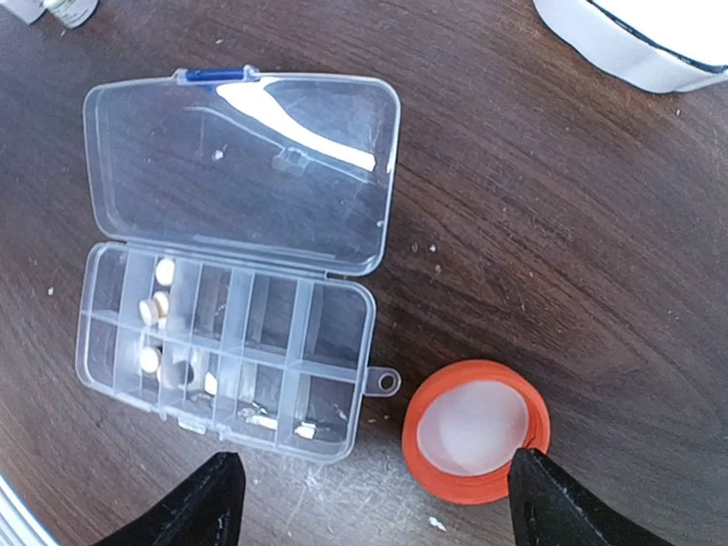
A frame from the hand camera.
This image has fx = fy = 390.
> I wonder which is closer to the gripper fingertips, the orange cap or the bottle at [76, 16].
orange cap
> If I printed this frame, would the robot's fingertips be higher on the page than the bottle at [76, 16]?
no
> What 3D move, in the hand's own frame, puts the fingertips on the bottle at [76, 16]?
0.206 m left / 0.180 m up / 0.166 m forward
